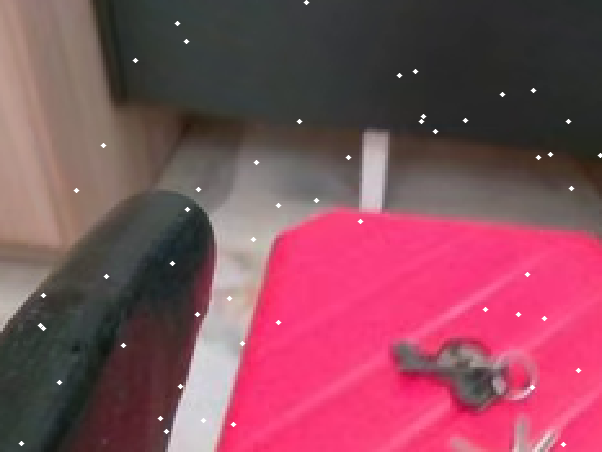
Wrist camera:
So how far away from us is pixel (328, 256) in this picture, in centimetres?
53.3 cm
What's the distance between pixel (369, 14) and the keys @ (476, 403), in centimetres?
64.0 cm
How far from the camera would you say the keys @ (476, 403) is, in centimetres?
42.6 cm
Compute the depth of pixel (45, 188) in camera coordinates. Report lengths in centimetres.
100.4 cm
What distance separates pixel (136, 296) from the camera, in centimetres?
7.9 cm
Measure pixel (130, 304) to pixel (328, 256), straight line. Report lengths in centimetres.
45.8 cm
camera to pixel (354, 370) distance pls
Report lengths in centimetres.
45.4 cm
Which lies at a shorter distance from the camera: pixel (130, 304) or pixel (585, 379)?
pixel (130, 304)
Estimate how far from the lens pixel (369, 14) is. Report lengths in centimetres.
95.1 cm
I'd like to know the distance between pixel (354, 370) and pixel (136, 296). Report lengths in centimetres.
38.7 cm
